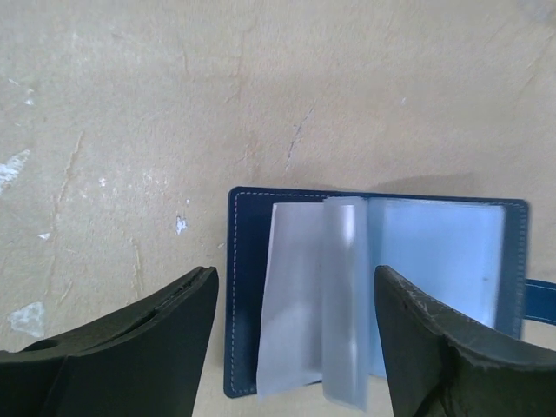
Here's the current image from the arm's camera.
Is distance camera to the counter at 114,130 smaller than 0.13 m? no
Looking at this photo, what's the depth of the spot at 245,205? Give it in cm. Around 18.1 cm.
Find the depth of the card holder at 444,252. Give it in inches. Looks like 7.1 in.
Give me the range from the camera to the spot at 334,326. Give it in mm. The depth is 163 mm.
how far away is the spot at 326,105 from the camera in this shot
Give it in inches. Maybe 7.9 in.
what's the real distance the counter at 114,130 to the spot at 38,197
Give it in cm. Best guess: 4.8 cm.
